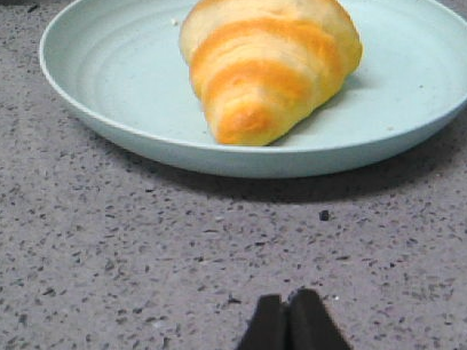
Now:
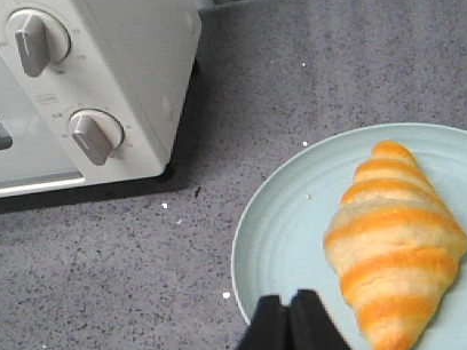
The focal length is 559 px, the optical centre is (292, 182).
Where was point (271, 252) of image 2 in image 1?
[110, 54]
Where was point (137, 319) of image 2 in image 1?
out of view
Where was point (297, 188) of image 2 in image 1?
[162, 7]
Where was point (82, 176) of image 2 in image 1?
out of view
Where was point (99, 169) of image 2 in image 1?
out of view
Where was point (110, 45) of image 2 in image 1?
out of view
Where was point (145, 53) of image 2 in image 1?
out of view
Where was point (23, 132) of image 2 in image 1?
out of view
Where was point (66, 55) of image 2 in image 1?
out of view
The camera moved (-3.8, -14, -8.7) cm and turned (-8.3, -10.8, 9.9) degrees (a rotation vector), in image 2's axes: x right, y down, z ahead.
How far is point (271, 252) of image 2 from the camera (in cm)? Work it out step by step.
Same point in image 1: (110, 54)
Lens distortion: small
With the camera's turn undone = (110, 54) rotated by (8.3, 10.8, -9.9) degrees = (190, -2)
Parallax in y = -2 - 252 = -254 px
Pixels from centre = -2 - 182 = -184 px
Depth = (focal length · move down - pixels from centre · move ahead) / parallax = (559 · (-14) - (-184) · (-8.7)) / (-254) = (-7826 - 1600.8) / (-254) = -9426.8 / (-254) = 37.1 cm
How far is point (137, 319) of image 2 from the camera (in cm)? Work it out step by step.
Same point in image 1: out of view, so can't triangulate
Depth ≈ 36.7 cm
